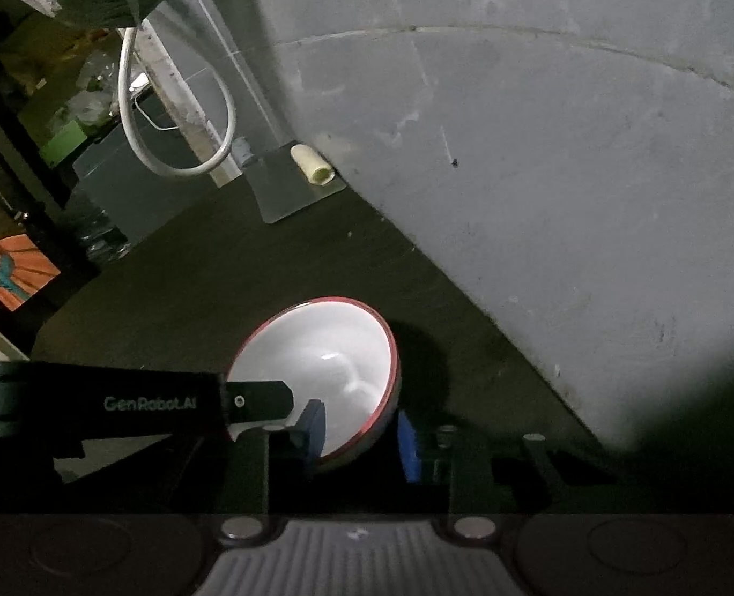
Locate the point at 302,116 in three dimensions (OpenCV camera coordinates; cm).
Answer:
(-6.1, -17.5, 35.3)

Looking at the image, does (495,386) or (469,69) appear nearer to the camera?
(469,69)

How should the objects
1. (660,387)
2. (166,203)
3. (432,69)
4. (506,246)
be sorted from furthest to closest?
(166,203) > (506,246) > (432,69) > (660,387)

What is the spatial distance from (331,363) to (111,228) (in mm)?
1685

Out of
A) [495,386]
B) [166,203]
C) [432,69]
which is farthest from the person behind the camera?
[166,203]

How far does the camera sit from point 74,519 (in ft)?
0.15

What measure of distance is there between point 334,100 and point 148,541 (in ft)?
0.80

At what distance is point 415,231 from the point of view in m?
0.24

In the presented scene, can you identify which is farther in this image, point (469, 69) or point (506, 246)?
point (506, 246)

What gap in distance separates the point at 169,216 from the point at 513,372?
115.2 cm

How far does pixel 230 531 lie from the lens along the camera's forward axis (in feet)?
0.17

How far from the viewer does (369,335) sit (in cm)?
16.9

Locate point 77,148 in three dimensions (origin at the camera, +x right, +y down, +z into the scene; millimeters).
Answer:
(-1348, -722, 1413)

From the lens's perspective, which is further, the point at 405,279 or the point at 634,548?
the point at 405,279

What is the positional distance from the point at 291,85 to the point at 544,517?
35.6 cm

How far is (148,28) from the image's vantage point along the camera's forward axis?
0.49m

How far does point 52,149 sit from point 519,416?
206.9 cm

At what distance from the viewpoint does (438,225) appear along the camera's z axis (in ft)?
0.65

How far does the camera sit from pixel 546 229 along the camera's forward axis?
0.11 meters

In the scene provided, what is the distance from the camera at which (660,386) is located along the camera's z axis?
8.7cm

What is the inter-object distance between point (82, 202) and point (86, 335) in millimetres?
1518

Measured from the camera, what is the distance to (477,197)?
141mm

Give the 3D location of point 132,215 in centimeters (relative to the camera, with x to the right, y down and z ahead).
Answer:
(-69.2, -25.4, 102.3)
